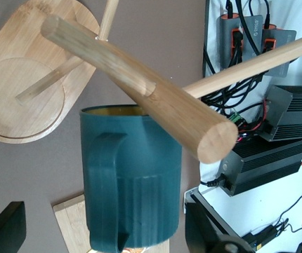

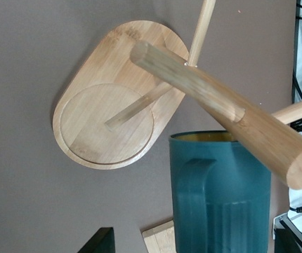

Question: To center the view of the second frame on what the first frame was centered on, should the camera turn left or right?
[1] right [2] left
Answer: 1

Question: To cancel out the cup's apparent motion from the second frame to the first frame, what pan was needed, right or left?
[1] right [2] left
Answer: 2

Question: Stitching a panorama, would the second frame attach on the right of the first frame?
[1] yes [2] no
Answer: 2

